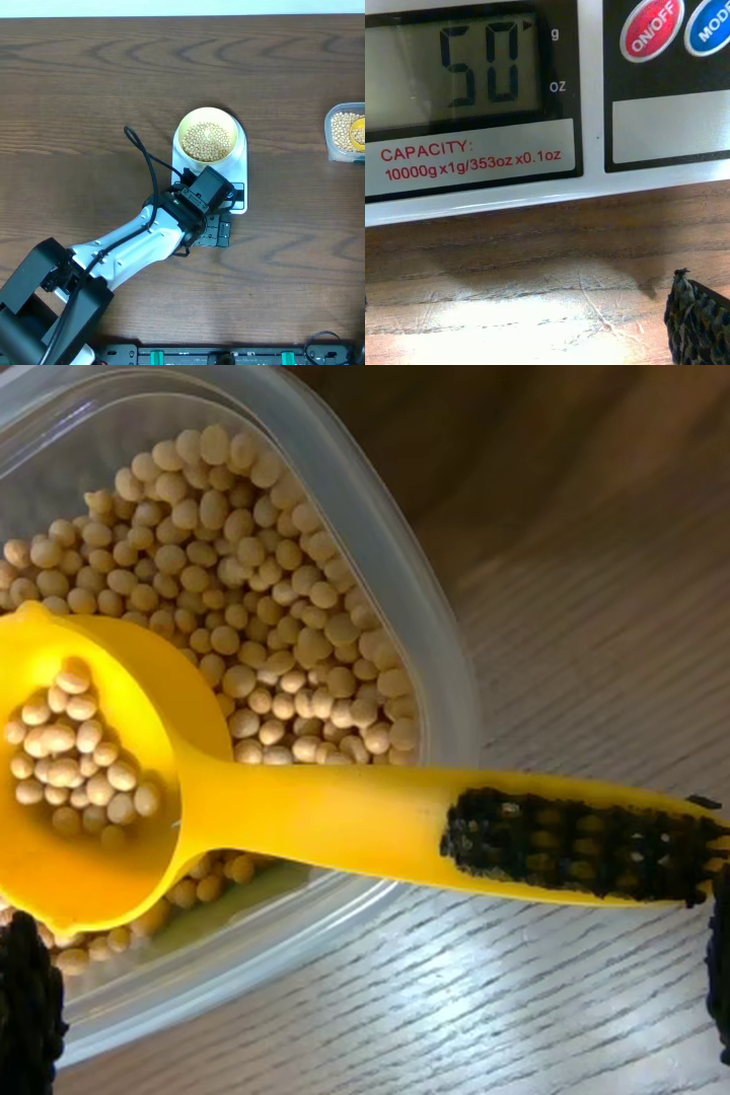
What left-right and up-down translation of the end effector aligns it with the scale seen at (443, 188), leaving depth alone? Roughly is fine. Tell me briefly.
=> Shift it 2 cm left and 4 cm up.
Looking at this photo, what's the depth of the scale seen at (443, 188)? Roughly is fine. Tell me briefly.
=> I'd estimate 8 cm.
